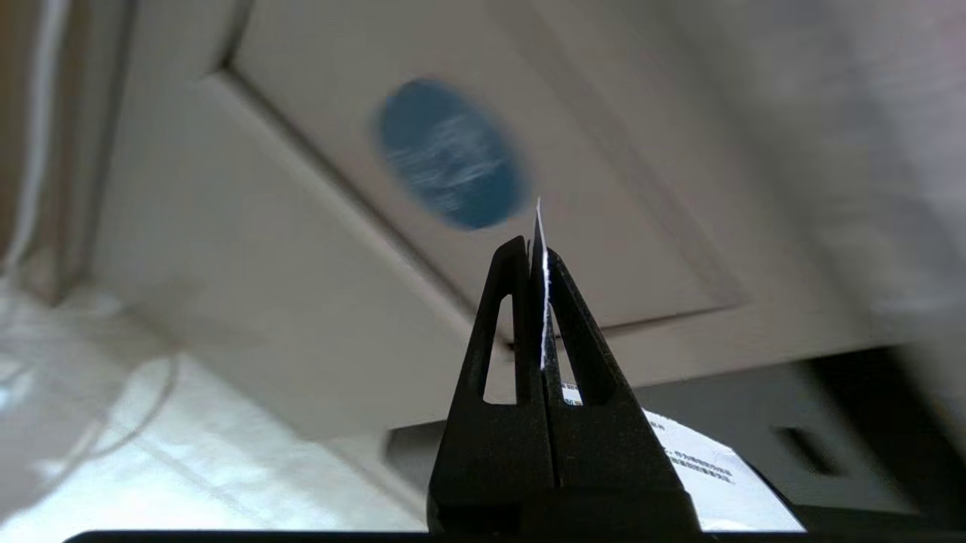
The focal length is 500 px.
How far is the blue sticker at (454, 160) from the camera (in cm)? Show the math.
Physical span ~ 9.8 cm
Endpoints: (396, 91), (504, 220)
Span in the image = sqrt((504 - 396)**2 + (220 - 91)**2) = 168 px
Depth = focal length * physical span / span in the image = 500 * 9.8 / 168 = 29.2 cm
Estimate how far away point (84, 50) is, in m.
0.309
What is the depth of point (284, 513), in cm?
76.9
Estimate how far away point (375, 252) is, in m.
0.371
